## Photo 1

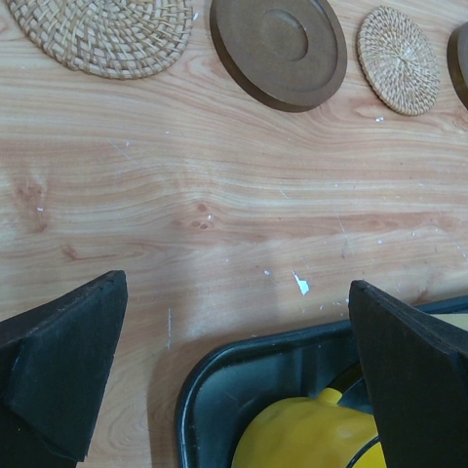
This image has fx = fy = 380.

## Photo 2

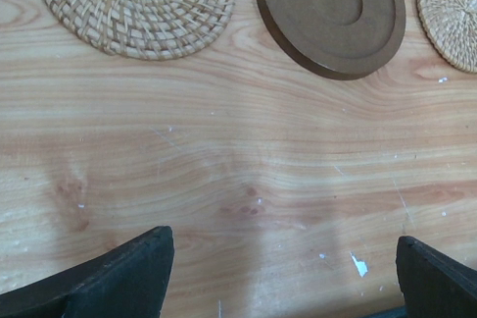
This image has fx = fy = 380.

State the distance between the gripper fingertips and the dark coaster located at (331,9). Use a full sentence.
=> The gap between the jaw tips and the dark coaster located at (331,9) is about 17.7 cm.
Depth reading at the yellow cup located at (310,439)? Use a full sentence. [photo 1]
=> From the look of it, the yellow cup located at (310,439) is 17.5 cm from the camera.
